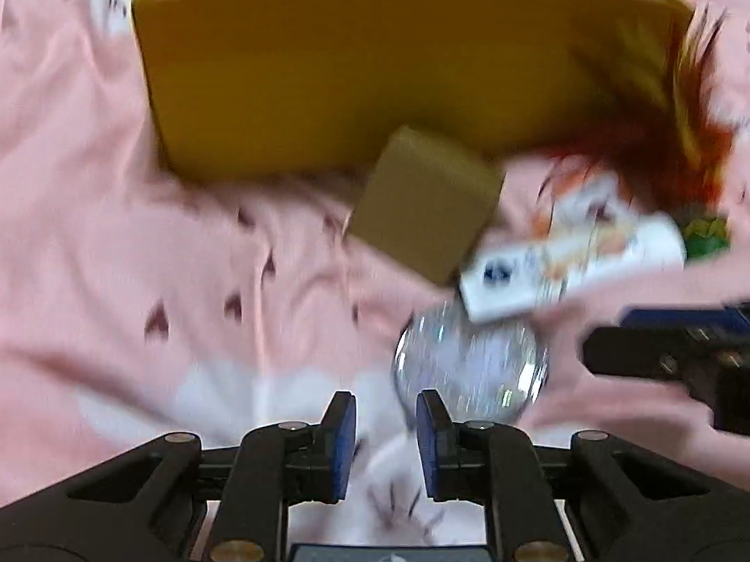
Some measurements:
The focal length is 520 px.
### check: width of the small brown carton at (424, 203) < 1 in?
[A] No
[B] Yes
A

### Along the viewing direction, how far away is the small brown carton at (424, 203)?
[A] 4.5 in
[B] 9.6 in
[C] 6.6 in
B

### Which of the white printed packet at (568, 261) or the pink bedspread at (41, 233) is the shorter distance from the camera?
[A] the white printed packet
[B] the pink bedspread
B

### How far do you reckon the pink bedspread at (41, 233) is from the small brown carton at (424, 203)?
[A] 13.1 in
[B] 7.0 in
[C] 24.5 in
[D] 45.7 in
B

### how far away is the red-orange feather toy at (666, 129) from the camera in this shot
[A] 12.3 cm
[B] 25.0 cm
B

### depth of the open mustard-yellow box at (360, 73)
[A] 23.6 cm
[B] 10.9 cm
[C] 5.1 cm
A

